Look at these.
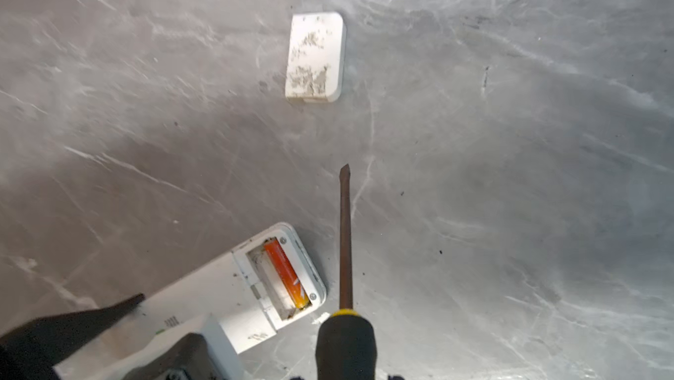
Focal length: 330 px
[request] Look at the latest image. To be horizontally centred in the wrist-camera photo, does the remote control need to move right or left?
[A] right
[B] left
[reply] [A]
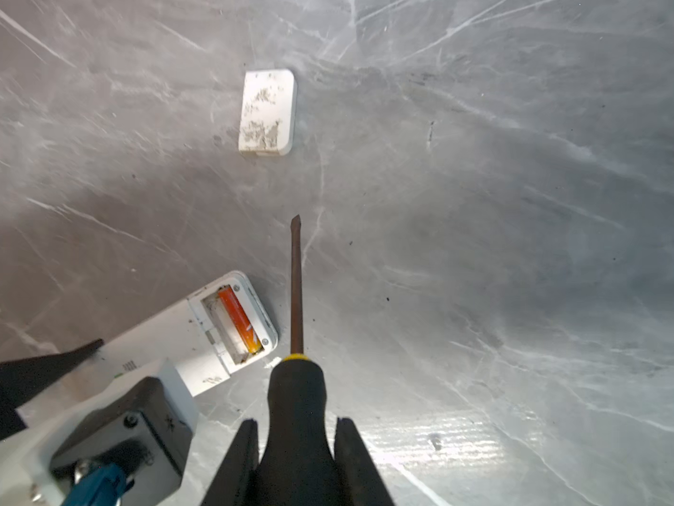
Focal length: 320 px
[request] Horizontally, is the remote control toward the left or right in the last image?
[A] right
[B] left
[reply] [B]
